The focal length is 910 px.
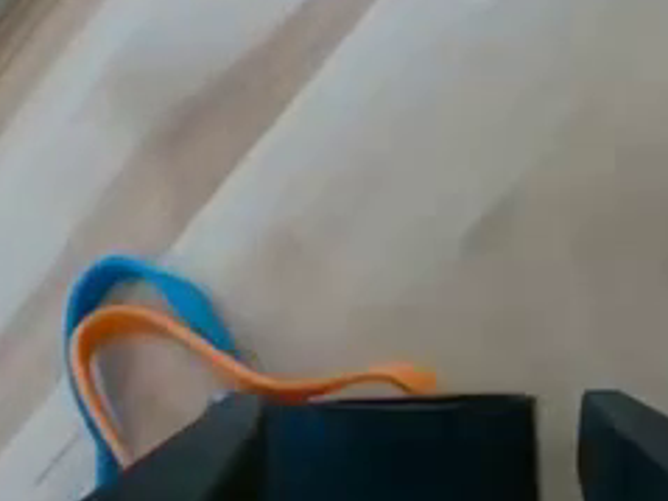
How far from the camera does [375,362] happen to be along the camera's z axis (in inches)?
5.53

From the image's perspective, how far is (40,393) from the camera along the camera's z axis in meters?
0.172

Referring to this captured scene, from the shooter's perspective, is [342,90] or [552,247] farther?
[342,90]

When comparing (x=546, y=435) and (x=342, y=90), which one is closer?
(x=546, y=435)

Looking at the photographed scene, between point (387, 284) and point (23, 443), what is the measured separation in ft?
0.258

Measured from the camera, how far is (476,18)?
150 mm

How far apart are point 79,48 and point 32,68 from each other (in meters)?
0.013

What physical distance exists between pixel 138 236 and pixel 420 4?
2.63 inches

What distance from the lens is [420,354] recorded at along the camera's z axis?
138 millimetres

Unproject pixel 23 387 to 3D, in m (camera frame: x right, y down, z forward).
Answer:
(-0.060, 0.026, 0.175)

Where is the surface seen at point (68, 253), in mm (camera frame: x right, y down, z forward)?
(-52, 1, 179)

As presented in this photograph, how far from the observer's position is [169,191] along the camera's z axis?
0.171 meters

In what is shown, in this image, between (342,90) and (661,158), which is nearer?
(661,158)

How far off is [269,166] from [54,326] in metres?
0.054

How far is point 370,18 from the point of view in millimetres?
160

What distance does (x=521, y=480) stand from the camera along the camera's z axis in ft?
0.356

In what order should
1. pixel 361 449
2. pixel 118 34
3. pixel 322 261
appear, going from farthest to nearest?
1. pixel 118 34
2. pixel 322 261
3. pixel 361 449

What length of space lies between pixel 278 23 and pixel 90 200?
0.050 m

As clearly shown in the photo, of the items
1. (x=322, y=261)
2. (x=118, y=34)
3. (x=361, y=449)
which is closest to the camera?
(x=361, y=449)

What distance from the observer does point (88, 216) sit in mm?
179

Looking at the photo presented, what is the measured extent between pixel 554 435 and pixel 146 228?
8.6 centimetres

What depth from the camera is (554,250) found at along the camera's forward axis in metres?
0.132

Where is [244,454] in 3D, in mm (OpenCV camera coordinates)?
(-9, 20, 87)
